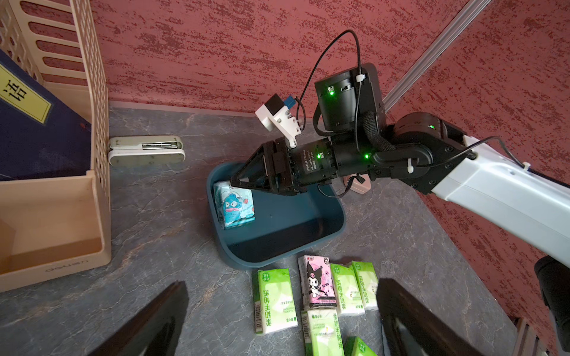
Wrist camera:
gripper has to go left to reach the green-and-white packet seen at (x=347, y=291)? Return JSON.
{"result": false}

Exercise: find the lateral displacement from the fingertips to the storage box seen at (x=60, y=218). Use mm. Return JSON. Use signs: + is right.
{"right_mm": -258}

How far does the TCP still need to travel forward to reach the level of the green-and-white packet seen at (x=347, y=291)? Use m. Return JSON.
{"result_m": 0.159}

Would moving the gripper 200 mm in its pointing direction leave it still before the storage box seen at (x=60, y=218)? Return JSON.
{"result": false}

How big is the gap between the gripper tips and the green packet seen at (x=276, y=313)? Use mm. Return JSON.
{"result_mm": 220}

